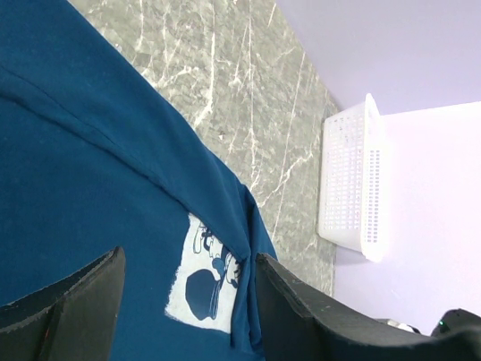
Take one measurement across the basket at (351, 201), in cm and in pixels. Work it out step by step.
Real size: about 30.3 cm
Opposite edges: (351, 248), (352, 107)
Size in the image = sqrt((352 - 351)^2 + (248 - 107)^2) = 141 px
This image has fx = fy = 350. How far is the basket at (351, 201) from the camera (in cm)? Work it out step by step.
Depth = focal length * real size / size in the image = 350 * 30.3 / 141 = 75.2 cm
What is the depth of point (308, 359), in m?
0.07
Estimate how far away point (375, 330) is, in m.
0.07
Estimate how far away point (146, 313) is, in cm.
33.3
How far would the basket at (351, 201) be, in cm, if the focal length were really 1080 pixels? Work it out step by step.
Depth = focal length * real size / size in the image = 1080 * 30.3 / 141 = 232.1 cm
